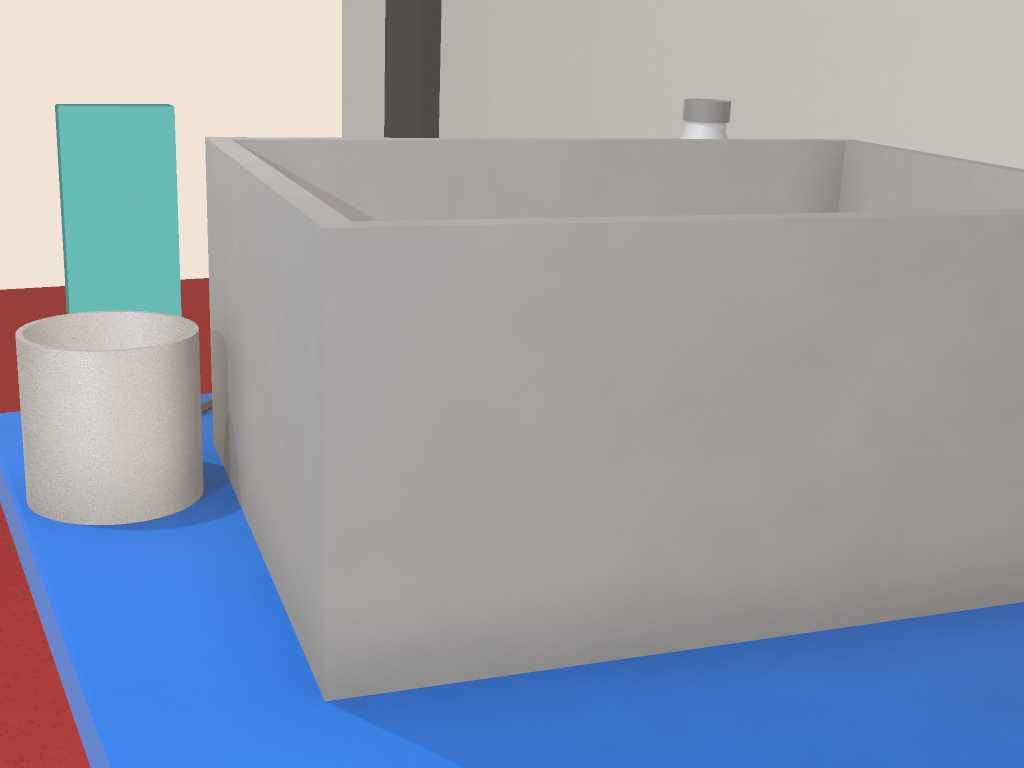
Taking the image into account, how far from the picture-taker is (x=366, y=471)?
1.475 feet

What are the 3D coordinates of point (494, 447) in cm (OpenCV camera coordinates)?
(-0.6, 2.2, 46.4)

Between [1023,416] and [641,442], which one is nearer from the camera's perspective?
[641,442]

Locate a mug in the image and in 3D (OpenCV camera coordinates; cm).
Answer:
[110,416], at (-18.5, 1.5, 60.4)

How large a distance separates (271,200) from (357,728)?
0.203 metres

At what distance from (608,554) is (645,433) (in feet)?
0.159

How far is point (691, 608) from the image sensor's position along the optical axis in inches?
20.14

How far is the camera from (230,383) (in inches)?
25.81

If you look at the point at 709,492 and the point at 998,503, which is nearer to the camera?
the point at 709,492

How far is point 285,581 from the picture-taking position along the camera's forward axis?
1.750 feet

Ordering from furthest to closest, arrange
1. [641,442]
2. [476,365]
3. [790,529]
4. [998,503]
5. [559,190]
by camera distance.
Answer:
[559,190] > [998,503] > [790,529] > [641,442] > [476,365]

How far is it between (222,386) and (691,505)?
292mm

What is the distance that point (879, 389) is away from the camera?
51.4 cm

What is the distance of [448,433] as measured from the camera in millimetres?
456

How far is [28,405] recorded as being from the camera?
2.014ft

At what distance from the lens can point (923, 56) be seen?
13.019ft

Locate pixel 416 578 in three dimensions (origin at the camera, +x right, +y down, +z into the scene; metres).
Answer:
(-0.034, 0.069, 0.467)

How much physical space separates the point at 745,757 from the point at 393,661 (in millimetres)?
128
